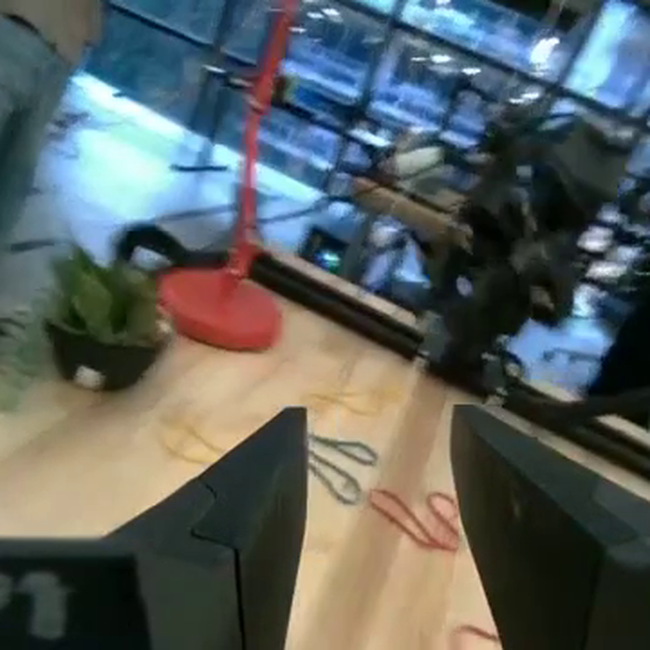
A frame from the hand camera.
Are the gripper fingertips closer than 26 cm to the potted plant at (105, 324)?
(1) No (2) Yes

(1)

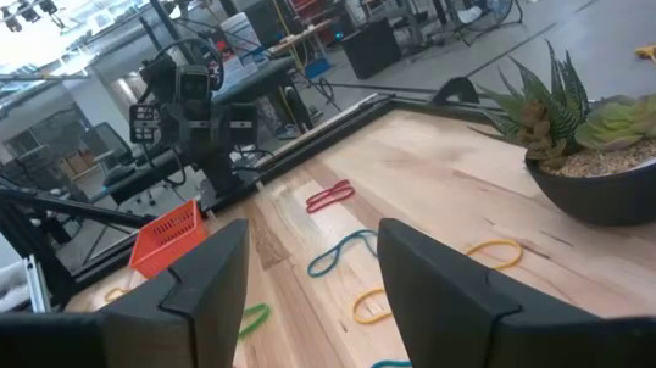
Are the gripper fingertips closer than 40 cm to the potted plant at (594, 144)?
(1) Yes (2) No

(1)

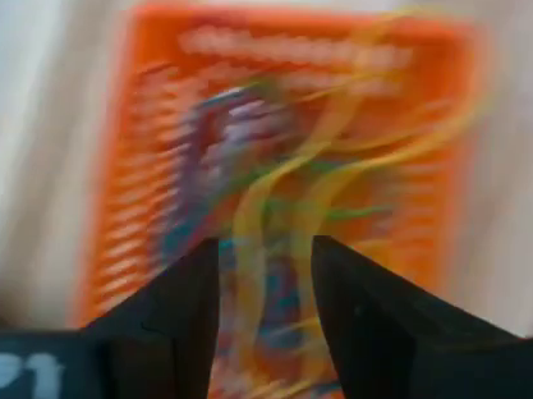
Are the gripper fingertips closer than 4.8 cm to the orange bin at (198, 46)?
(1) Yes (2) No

(2)

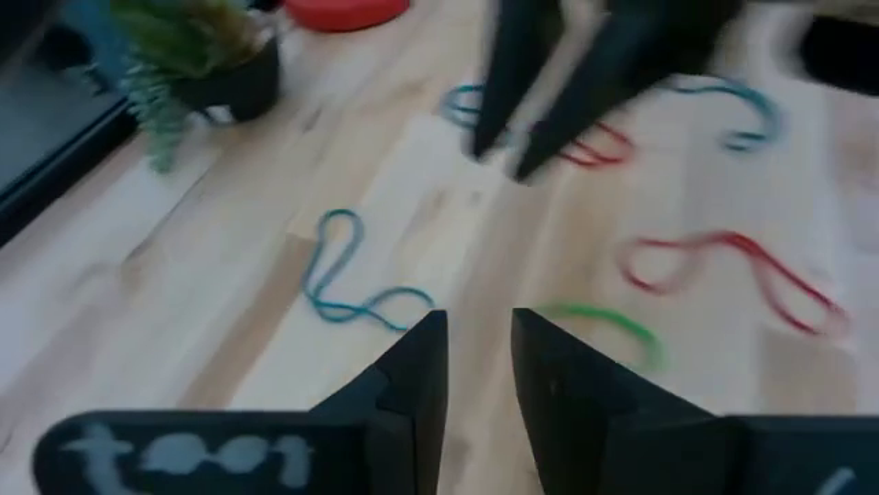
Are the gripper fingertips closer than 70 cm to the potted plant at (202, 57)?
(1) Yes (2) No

(1)

